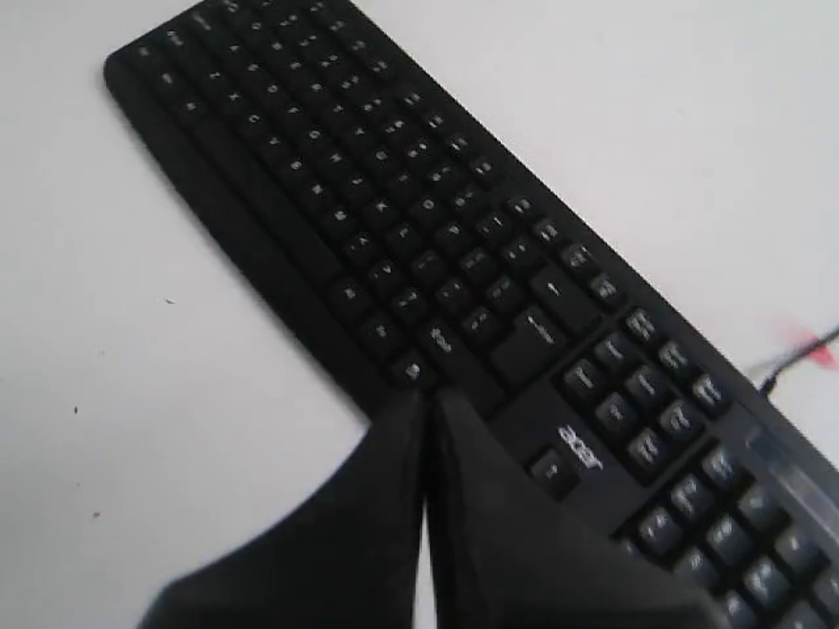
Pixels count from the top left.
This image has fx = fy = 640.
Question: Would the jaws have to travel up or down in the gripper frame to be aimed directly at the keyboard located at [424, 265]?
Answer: down

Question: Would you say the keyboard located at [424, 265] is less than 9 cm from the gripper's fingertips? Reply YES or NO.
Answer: NO

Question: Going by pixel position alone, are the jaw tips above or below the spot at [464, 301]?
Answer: below

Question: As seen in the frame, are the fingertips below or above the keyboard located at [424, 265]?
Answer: below

